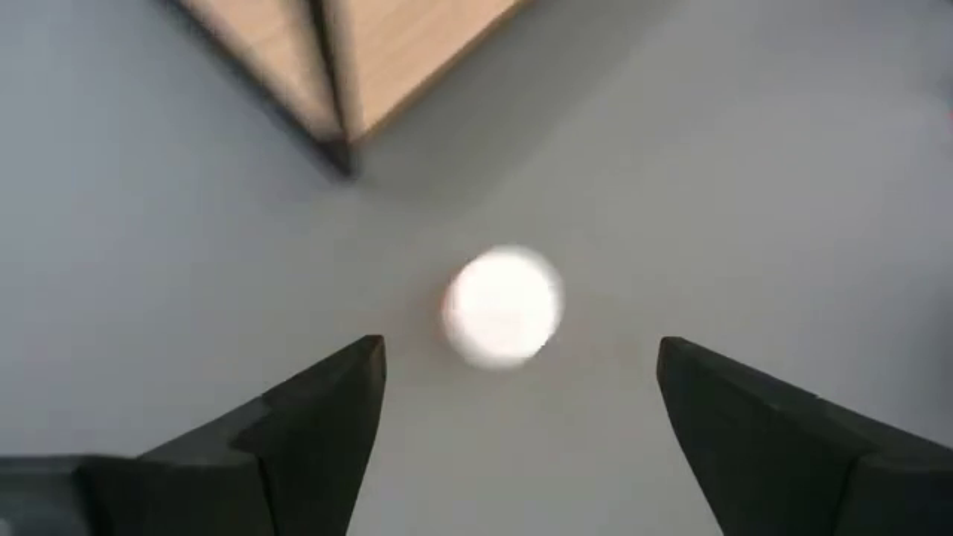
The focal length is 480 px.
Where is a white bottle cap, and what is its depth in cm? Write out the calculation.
Position in the image: (505, 307)
Edge pixels: (463, 267), (542, 346)
Apparent size = √((542 - 463)² + (346 - 267)²) = 112 px
Actual size ≈ 4.4 cm
Distance from the camera = focal length · actual size / apparent size = 480 · 4.4 / 112 = 18.9 cm
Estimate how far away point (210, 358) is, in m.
0.223
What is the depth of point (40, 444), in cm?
20.6
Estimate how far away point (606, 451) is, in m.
0.265
